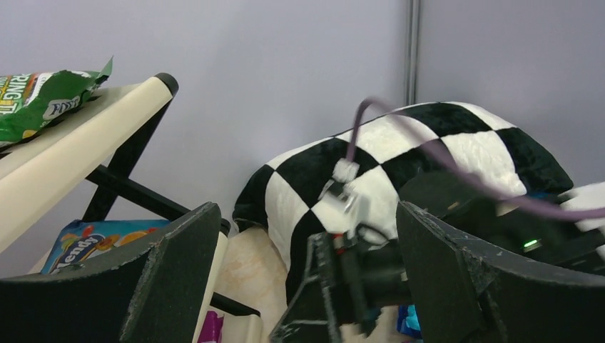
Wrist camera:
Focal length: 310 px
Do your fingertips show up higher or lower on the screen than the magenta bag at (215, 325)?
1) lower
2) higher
2) higher
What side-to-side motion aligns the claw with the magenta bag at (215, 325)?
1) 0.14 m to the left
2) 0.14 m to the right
1) 0.14 m to the left
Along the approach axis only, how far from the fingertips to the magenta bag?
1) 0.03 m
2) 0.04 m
2) 0.04 m
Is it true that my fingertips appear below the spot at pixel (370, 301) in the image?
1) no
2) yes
1) no
